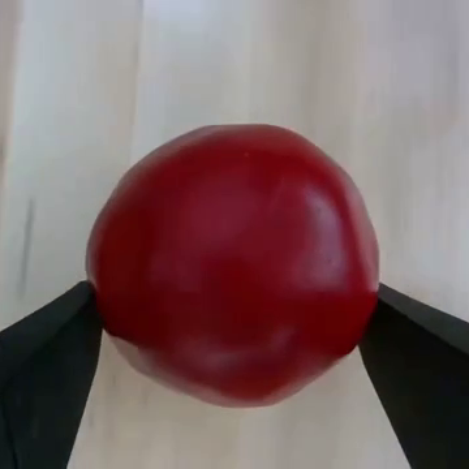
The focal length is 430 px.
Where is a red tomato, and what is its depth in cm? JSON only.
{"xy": [233, 242], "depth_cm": 8.1}
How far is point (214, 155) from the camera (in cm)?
8.7
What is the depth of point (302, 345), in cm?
8.3
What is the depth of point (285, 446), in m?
0.145
